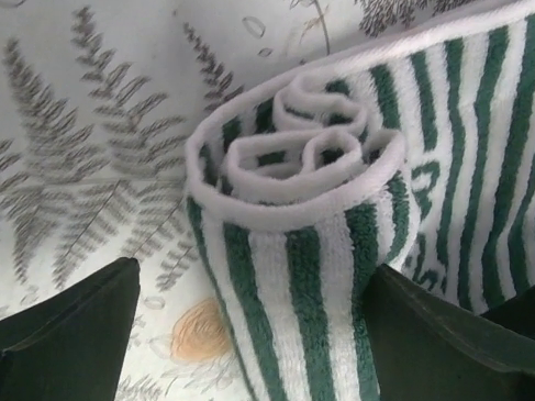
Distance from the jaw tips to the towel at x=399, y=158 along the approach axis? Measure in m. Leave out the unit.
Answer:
0.013
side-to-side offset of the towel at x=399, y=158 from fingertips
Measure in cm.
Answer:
right by 4.2
